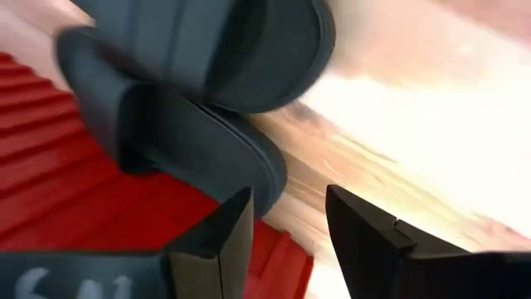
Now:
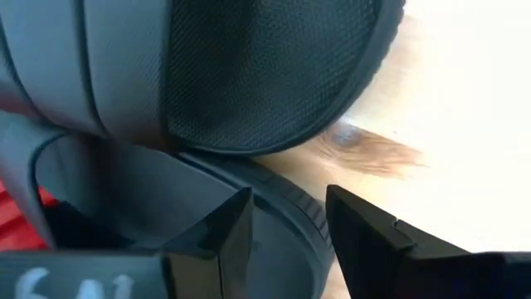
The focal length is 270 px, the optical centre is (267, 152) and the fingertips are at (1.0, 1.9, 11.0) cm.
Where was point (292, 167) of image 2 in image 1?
[269, 126]
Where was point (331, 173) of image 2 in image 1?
[292, 134]
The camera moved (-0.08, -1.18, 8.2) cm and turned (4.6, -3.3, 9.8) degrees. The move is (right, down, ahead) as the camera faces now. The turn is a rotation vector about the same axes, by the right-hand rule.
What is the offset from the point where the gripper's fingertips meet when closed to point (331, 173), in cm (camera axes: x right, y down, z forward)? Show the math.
In image 1: (292, 134)
Lens distortion: small
Corrected for the turn = (292, 134) rotated by (-4.6, 3.3, -9.8) degrees = (306, 150)
Shift in x = 306 − 331 = -25 px
Pixels from centre = 306 − 267 = 39 px
Depth = (focal length × move right − pixels from centre × move ahead) / shift = (270 × (-0.08) − 39 × 8.2) / (-25) = (-21.6 − 319.8) / (-25) = -341.4 / (-25) = 13.7 cm
Right of the camera = (x − centre x) × depth / focal length = (331 − 267) × 13.7 / 270 = 3.2 cm
Down from the camera = (y − centre y) × depth / focal length = (173 − 152) × 13.7 / 270 = 1.1 cm
Offset = (right, down, depth) − fingertips = (3.2, 1.1, 13.7) − (1.0, 1.9, 11.0) = (2.2, -0.8, 2.7) cm
Would the fingertips close on that exact spot? no
